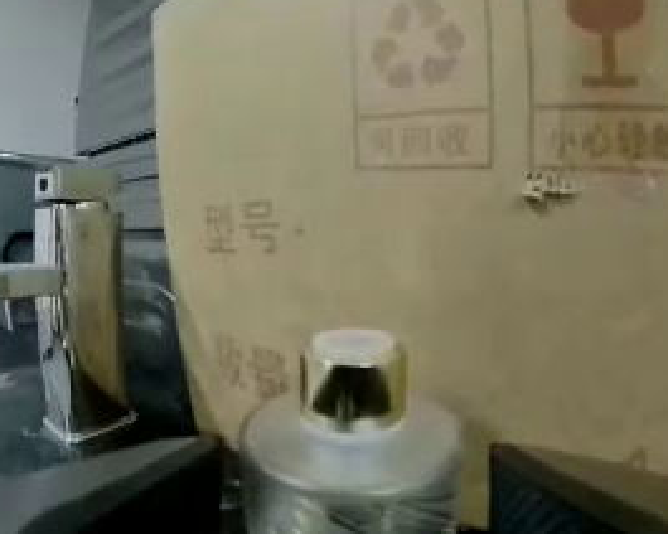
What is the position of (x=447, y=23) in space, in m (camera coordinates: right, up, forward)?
(0.036, 0.079, 0.108)

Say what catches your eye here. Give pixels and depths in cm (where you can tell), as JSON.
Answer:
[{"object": "chrome faucet", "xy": [66, 295], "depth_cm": 19.8}, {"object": "bottle", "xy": [346, 507]}]

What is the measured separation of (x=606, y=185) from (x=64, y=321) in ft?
0.871

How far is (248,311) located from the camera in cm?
18.7

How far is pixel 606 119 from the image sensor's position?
0.092 metres

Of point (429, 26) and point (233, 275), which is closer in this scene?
point (429, 26)

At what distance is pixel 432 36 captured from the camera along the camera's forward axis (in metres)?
0.112

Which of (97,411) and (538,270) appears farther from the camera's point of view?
(97,411)

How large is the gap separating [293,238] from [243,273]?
38 millimetres

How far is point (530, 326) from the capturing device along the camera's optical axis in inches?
4.56

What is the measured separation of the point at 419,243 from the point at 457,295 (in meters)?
0.023

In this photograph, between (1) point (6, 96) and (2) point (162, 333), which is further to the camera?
(1) point (6, 96)

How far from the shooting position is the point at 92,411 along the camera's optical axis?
0.692 feet

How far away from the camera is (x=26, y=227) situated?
1.624 m

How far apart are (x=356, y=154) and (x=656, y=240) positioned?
103 millimetres

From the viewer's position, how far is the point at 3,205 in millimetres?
1517

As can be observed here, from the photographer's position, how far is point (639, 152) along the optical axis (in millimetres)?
89

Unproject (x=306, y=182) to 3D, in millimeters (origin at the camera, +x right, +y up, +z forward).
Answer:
(-11, 34, 152)
